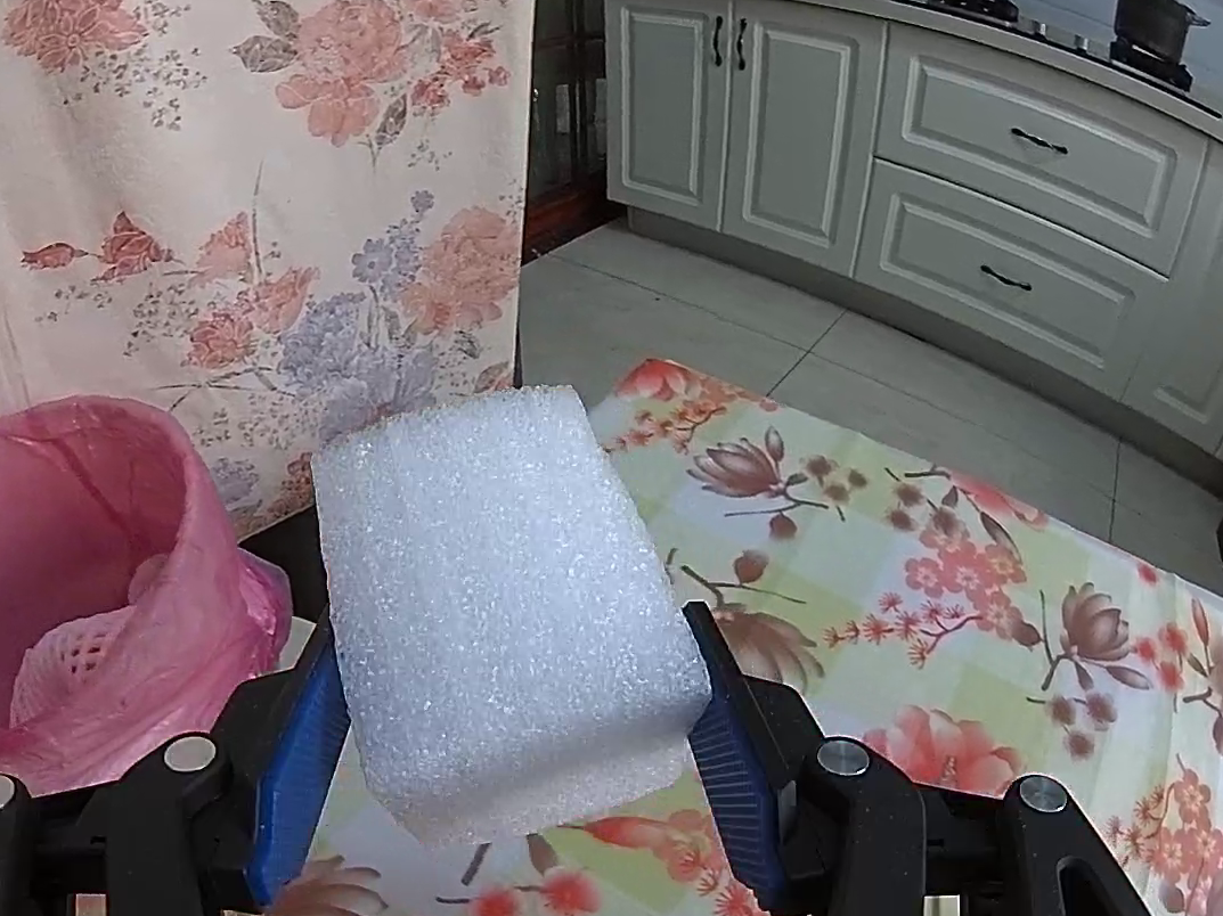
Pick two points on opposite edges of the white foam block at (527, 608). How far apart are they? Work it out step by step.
Real size: about 5.0 cm
Opposite edges: (339, 655), (664, 575)
Size in pixels = sqrt((664 - 339)^2 + (655 - 575)^2) = 335 px
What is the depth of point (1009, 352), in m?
1.329
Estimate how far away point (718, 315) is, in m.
1.633
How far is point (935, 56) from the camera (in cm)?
109.1
